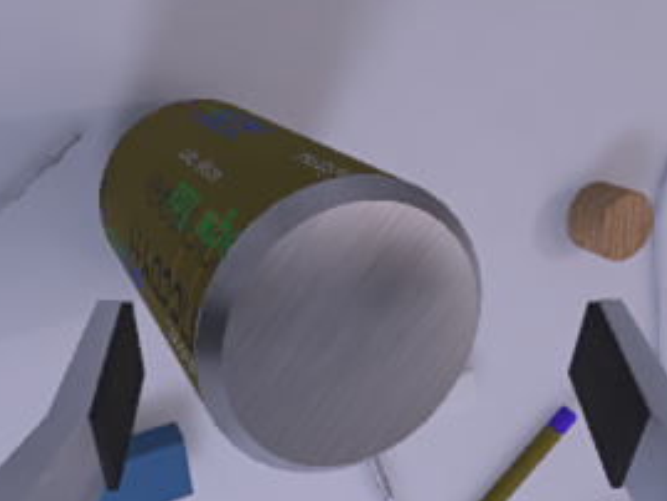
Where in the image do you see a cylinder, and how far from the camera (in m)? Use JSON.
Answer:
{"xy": [608, 221], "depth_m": 0.320}

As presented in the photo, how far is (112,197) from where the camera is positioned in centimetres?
22.2

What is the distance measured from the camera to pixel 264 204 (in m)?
0.146

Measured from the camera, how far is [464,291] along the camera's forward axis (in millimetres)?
164

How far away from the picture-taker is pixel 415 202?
0.153 metres

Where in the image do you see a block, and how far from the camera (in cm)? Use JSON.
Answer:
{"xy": [147, 477], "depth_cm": 27.0}

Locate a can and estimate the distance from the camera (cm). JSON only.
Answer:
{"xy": [291, 281], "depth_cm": 14.5}

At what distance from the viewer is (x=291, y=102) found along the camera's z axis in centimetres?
26.5
